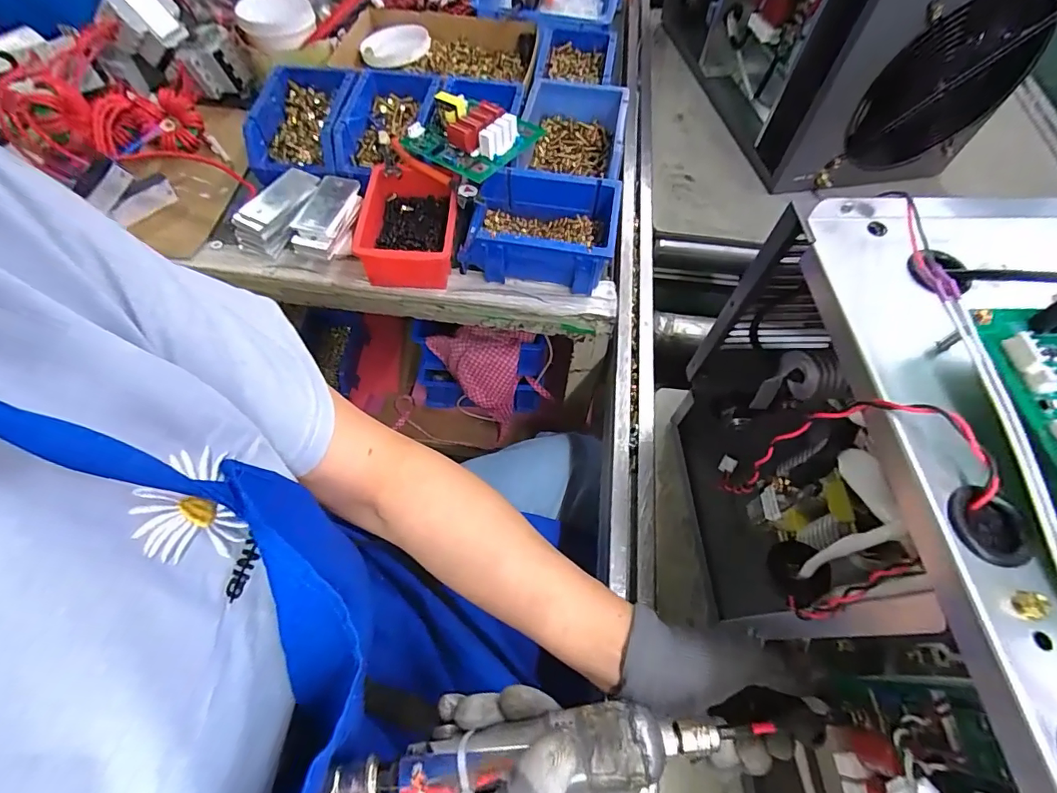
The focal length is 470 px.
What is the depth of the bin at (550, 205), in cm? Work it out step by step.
Endpoints: (470, 219), (615, 240)
Physical span ≈ 15.8 cm
Span in pixels = √((615 - 470)² + (240 - 219)²) = 147 px
Distance from the camera = focal length · physical span / span in pixels = 470 · 15.8 / 147 = 50.5 cm
